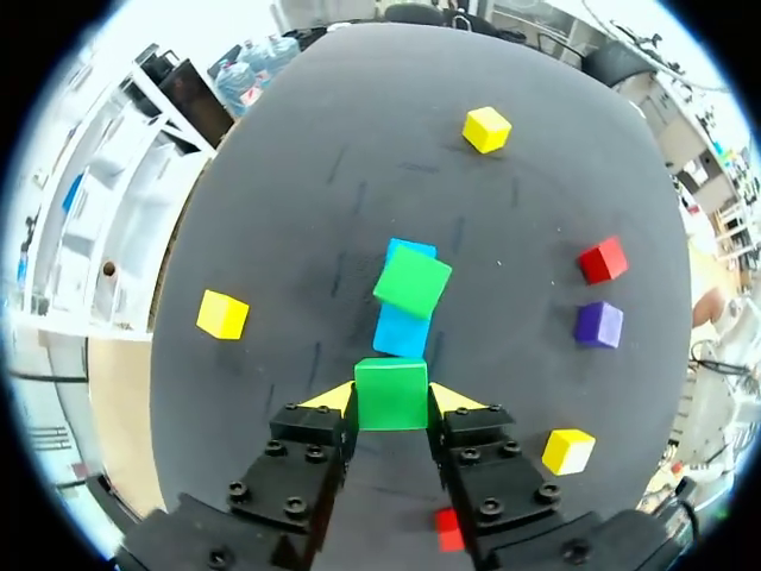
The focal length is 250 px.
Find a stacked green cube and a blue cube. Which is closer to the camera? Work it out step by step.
Stacked green cube: at (412, 282), depth ~ 12.2 cm
Blue cube: at (400, 332), depth ~ 14.7 cm
Compare the depths: 12.2 < 14.7
Closer to the camera: stacked green cube
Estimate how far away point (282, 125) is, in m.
0.223
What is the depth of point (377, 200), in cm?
19.5
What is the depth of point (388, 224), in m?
0.191
